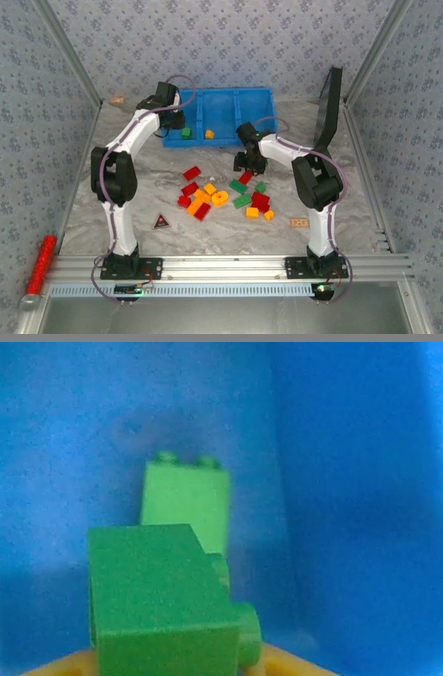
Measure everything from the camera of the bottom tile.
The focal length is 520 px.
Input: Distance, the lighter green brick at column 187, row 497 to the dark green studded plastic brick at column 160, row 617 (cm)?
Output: 12.2 centimeters
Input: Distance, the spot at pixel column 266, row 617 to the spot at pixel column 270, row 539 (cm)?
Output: 3.2 centimeters
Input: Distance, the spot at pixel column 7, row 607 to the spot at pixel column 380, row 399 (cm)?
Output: 16.0 centimeters
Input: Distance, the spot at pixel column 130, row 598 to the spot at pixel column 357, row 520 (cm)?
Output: 11.0 centimeters
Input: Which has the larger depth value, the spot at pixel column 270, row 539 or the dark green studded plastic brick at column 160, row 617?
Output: The spot at pixel column 270, row 539
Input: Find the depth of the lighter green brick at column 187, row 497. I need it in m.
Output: 0.189 meters
